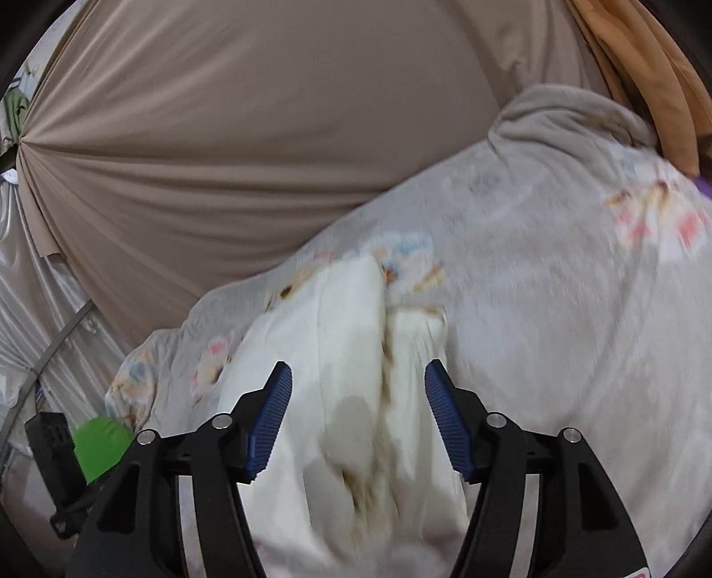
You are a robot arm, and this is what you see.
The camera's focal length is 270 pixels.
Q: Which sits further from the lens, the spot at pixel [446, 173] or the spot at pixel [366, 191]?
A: the spot at pixel [366, 191]
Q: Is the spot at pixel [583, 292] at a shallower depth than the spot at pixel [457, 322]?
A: yes
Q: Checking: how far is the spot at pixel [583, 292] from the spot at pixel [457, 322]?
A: 156 mm
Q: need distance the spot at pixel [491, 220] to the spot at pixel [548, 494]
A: 390 mm
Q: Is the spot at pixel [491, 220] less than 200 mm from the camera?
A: no
